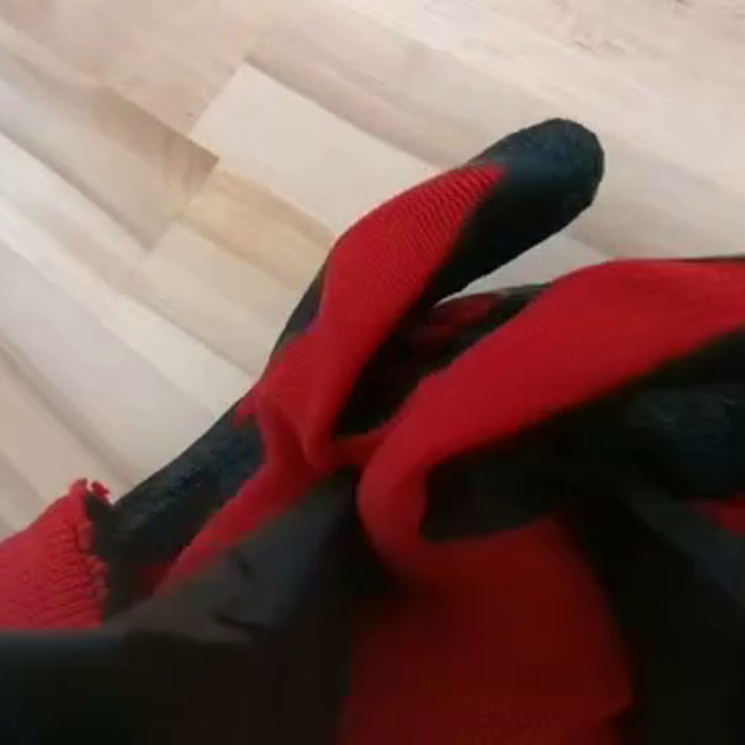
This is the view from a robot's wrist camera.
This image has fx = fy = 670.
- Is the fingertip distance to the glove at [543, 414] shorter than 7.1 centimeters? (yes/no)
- Yes
